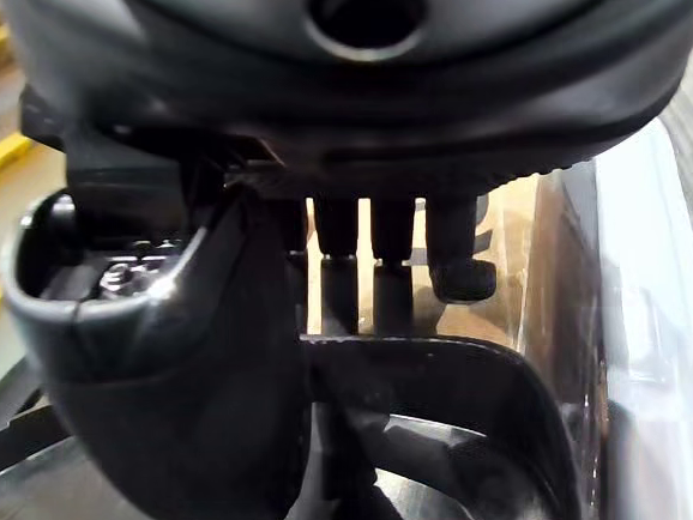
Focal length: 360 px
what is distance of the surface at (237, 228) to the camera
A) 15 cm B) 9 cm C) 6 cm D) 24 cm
C)
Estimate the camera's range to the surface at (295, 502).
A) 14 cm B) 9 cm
B)
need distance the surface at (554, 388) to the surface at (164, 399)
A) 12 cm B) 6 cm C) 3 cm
A)
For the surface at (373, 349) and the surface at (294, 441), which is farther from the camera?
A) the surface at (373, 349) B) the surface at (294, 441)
A)
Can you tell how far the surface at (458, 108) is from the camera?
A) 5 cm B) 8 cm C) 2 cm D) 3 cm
A)
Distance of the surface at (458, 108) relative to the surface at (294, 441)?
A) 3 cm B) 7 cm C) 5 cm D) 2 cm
B)
